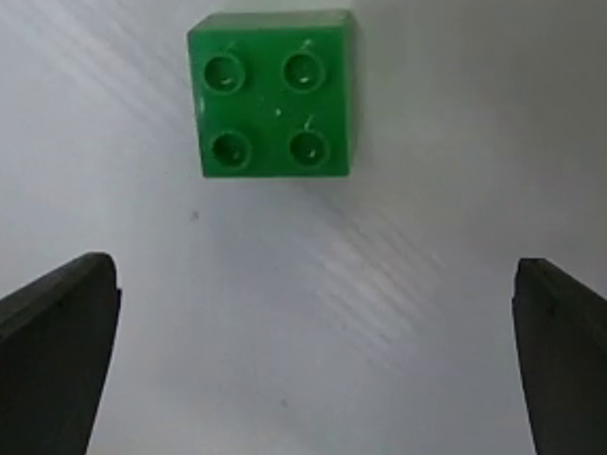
Input: From this vantage point, how far off is the surface at [601, 13]? Tell me briefly.
Output: Approximately 17.1cm.
Input: How far is the surface at [457, 22] from me, looking through this camera? Answer in a sentence.
Output: The surface at [457, 22] sits about 17.6cm away.
Input: Guess how far the surface at [3, 424] is from the lens. Answer in a sentence.
Output: It's 10.5cm away.
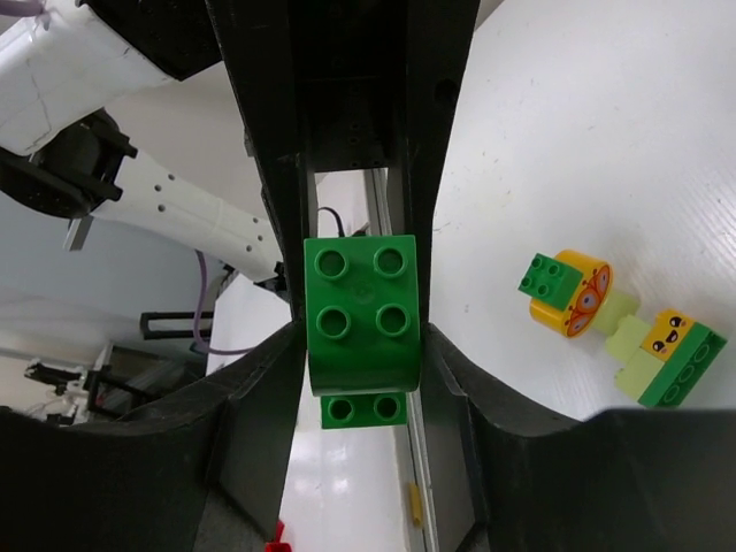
Input: From this vantage point, how far off is the surface at [316, 527]? Tell me briefly.
Output: Approximately 55.2cm.
Input: How far is the surface at [93, 380] from me, looking through this camera? Answer in a sentence.
Output: The surface at [93, 380] sits about 225.3cm away.
Input: Guess how far the surface at [244, 503] is from the lens. Answer in a sentence.
Output: It's 8.2cm away.
